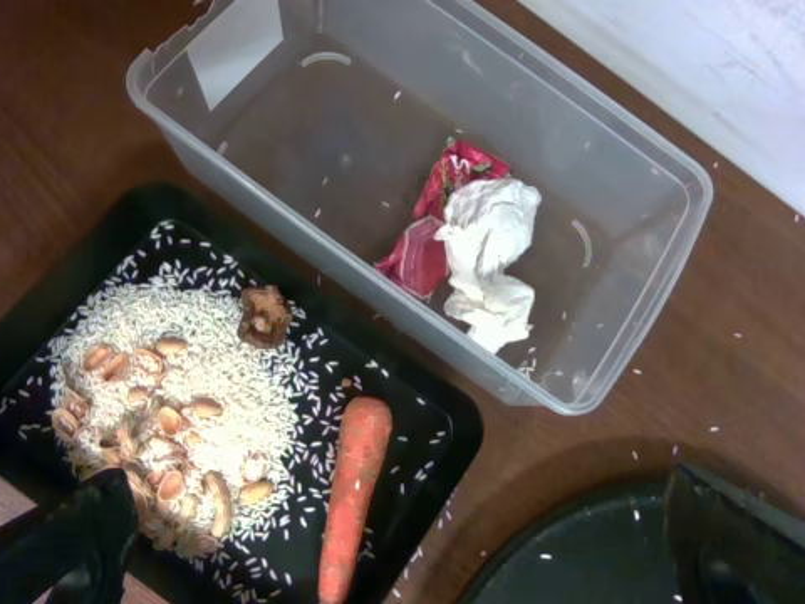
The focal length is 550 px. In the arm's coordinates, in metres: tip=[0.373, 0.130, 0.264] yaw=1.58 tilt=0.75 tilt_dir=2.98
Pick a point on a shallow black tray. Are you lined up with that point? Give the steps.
Shallow black tray: at (2, 378)
Spot straight below the gripper: (339, 469)
Gap right in the image ≈ -0.209 m
Gap up in the image ≈ 0.052 m
Image right, in the arm's axes = (cos(yaw), sin(yaw)) = (cos(1.58), sin(1.58)) = (-0.009, 1.000)
Image up, in the arm's axes = (-sin(yaw), cos(yaw)) = (-1.000, -0.009)
Move = gap right × image right + gap up × image up = -0.209 × (-0.009, 1.000) + 0.052 × (-1.000, -0.009) = (-0.050, -0.209) m
New position = tip + move = (0.373, 0.130) + (-0.050, -0.209) = (0.323, -0.079) m
Length of the move = √((-0.050)² + (-0.209)²) = 0.215 m
Lined up (within 0.02 m)? 0.215 ≥ 0.02, so no
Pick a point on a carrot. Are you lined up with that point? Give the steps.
Carrot: at (354, 494)
Spot straight below the gripper: (339, 469)
Gap right in the image ≈ 0.010 m
Gap up in the image ≈ -0.014 m
Image right, in the arm's axes = (cos(yaw), sin(yaw)) = (cos(1.58), sin(1.58)) = (-0.009, 1.000)
Image up, in the arm's axes = (-sin(yaw), cos(yaw)) = (-1.000, -0.009)
Move = gap right × image right + gap up × image up = 0.010 × (-0.009, 1.000) + (-0.014) × (-1.000, -0.009) = (0.014, 0.010) m
New position = tip + move = (0.373, 0.130) + (0.014, 0.010) = (0.387, 0.140) m
Length of the move = √(0.014² + 0.010²) = 0.017 m
Lined up (within 0.02 m)? 0.017 < 0.02, so yes
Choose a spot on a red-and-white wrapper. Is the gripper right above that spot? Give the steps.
Red-and-white wrapper: at (436, 220)
Spot straight below the gripper: (339, 469)
Gap right in the image ≈ 0.064 m
Gap up in the image ≈ 0.171 m
Image right, in the arm's axes = (cos(yaw), sin(yaw)) = (cos(1.58), sin(1.58)) = (-0.009, 1.000)
Image up, in the arm's axes = (-sin(yaw), cos(yaw)) = (-1.000, -0.009)
Move = gap right × image right + gap up × image up = 0.064 × (-0.009, 1.000) + 0.171 × (-1.000, -0.009) = (-0.172, 0.062) m
New position = tip + move = (0.373, 0.130) + (-0.172, 0.062) = (0.201, 0.192) m
Length of the move = √((-0.172)² + 0.062²) = 0.183 m
Lined up (within 0.02 m)? 0.183 ≥ 0.02, so no
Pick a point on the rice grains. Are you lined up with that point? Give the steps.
Rice grains: at (186, 386)
Spot straight below the gripper: (339, 469)
Gap right in the image ≈ -0.098 m
Gap up in the image ≈ 0.050 m
Image right, in the arm's axes = (cos(yaw), sin(yaw)) = (cos(1.58), sin(1.58)) = (-0.009, 1.000)
Image up, in the arm's axes = (-sin(yaw), cos(yaw)) = (-1.000, -0.009)
Move = gap right × image right + gap up × image up = -0.098 × (-0.009, 1.000) + 0.050 × (-1.000, -0.009) = (-0.049, -0.098) m
New position = tip + move = (0.373, 0.130) + (-0.049, -0.098) = (0.324, 0.032) m
Length of the move = √((-0.049)² + (-0.098)²) = 0.110 m
Lined up (within 0.02 m)? 0.110 ≥ 0.02, so no
